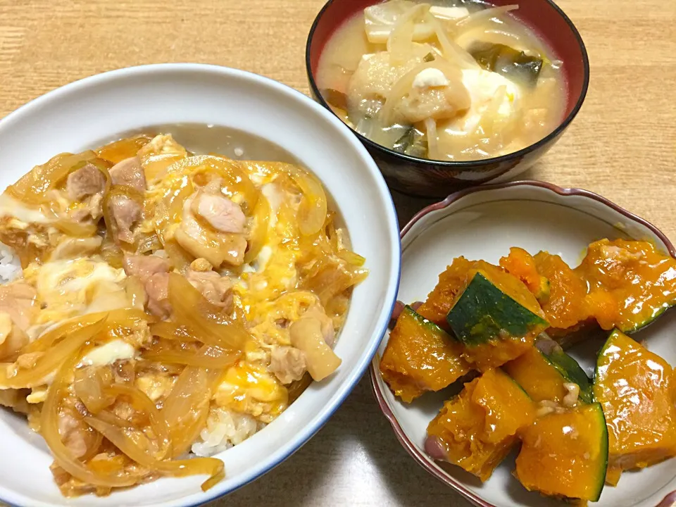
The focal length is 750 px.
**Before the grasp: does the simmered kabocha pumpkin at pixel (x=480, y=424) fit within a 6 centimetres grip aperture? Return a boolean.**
True

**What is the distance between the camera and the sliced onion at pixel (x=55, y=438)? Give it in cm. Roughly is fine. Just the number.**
27

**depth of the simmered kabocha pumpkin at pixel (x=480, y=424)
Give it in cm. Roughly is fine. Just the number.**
30

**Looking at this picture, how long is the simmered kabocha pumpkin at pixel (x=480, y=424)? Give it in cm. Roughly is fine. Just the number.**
4

